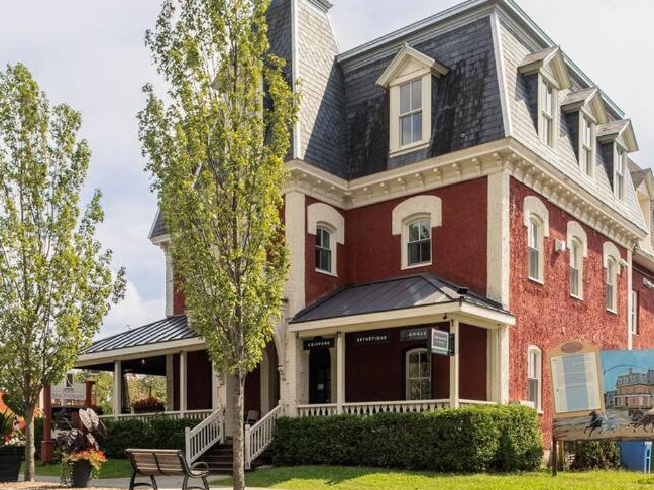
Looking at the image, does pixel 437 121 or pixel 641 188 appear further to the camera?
pixel 641 188

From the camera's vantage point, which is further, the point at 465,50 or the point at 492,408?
the point at 465,50

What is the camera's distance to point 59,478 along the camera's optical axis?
21568 millimetres

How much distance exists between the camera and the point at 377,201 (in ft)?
78.7

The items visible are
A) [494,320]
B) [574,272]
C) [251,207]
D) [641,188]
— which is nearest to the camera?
[251,207]

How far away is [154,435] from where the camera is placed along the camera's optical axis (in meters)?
24.2

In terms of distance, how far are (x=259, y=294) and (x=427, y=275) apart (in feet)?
21.3

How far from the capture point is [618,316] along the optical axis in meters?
27.9

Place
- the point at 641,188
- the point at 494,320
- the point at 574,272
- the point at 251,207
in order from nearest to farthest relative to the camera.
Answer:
1. the point at 251,207
2. the point at 494,320
3. the point at 574,272
4. the point at 641,188

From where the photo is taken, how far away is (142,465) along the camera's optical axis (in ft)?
54.4

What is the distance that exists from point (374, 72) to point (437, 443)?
1082cm

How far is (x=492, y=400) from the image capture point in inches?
829

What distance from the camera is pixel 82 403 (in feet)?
107

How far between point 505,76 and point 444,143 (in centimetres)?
221

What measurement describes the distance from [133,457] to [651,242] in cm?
2165

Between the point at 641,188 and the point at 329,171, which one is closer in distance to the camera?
the point at 329,171

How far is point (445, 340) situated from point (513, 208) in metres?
4.41

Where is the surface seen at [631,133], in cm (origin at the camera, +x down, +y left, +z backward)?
(-352, -961, -2879)

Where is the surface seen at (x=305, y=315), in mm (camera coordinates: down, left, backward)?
(1704, 526, -22482)

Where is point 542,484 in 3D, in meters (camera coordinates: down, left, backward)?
(4.40, -3.96, -17.01)

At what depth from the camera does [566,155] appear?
24.8 m

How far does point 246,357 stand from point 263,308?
0.96 metres

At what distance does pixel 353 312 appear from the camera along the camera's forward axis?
21223 millimetres
